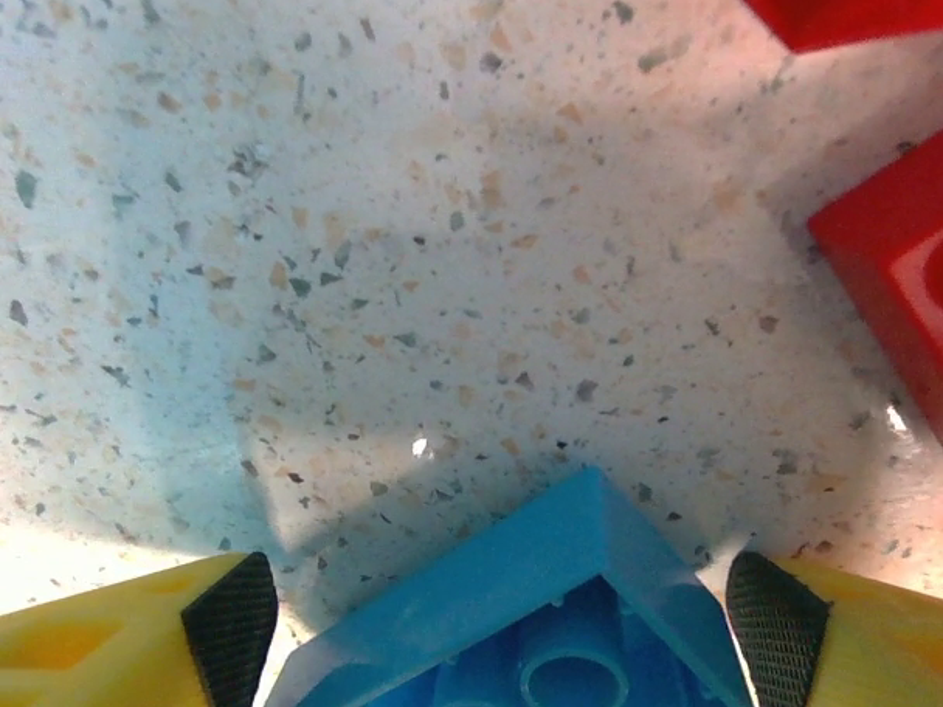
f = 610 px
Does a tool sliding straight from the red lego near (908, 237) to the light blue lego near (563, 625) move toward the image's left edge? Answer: yes
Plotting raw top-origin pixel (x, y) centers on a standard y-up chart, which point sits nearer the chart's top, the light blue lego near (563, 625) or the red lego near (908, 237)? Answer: the light blue lego
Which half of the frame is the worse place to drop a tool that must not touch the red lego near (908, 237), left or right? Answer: right
